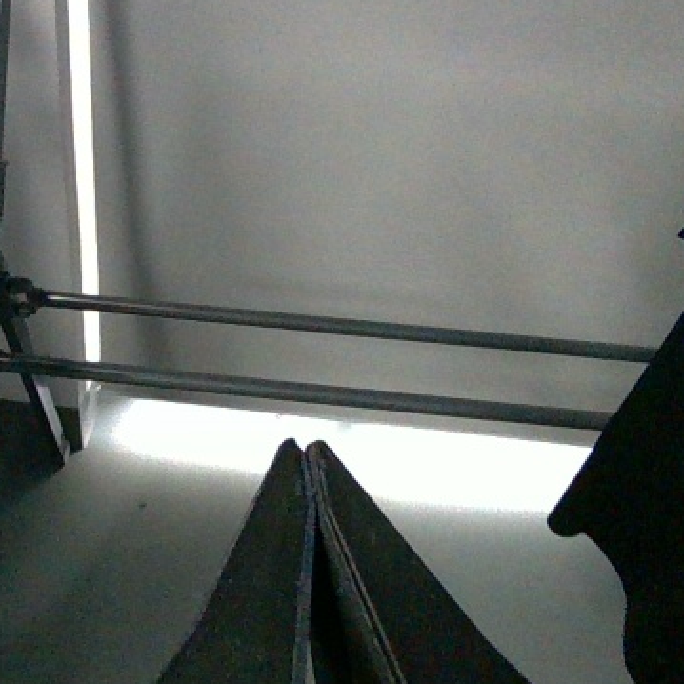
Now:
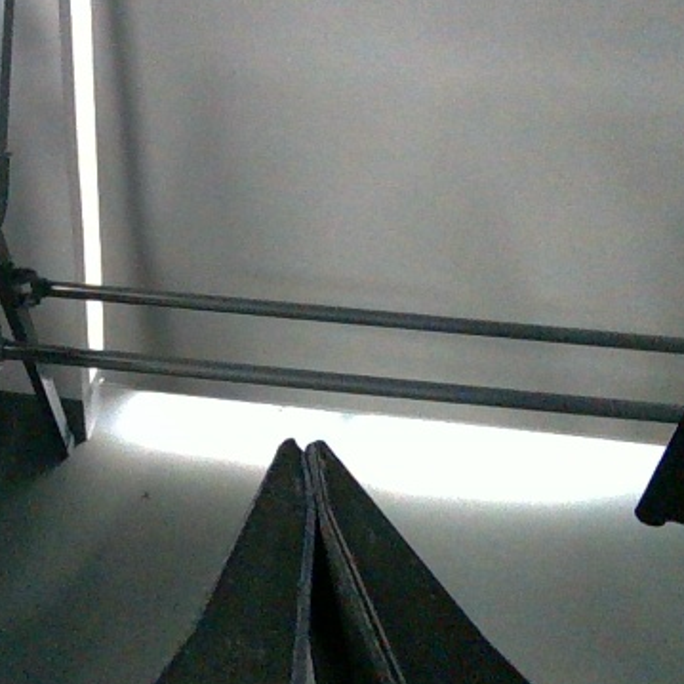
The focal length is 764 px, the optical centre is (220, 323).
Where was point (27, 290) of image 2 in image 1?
[23, 300]
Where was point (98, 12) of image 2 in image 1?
[94, 19]
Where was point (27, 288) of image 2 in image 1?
[23, 298]
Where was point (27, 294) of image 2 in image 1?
[23, 303]
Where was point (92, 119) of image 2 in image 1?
[88, 126]
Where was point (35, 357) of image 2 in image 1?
[30, 369]
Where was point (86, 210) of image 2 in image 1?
[82, 218]
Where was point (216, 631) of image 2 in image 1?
on the gripper
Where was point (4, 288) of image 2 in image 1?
out of view
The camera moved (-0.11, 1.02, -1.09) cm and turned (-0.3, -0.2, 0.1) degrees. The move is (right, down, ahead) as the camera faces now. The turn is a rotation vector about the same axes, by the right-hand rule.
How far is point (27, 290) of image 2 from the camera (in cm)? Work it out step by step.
In image 1: (23, 300)
Lens distortion: small
Corrected for the turn = (23, 300) rotated by (0.3, 0.2, -0.1) degrees = (26, 296)
Parallax in y = 296 − 290 = 6 px, too small to triangulate
Estimated depth ≈ 114.9 cm
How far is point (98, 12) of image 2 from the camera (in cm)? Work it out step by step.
In image 1: (94, 19)
Lens distortion: small
Corrected for the turn = (94, 19) rotated by (0.3, 0.2, -0.1) degrees = (96, 15)
Parallax in y = 15 − 12 = 3 px, too small to triangulate
Estimated depth ≈ 121.3 cm
